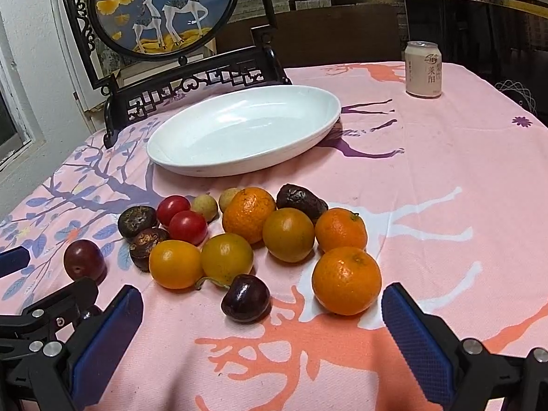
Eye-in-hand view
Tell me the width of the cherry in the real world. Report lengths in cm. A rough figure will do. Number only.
3

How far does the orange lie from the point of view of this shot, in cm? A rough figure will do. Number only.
15

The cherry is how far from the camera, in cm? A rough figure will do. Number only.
16

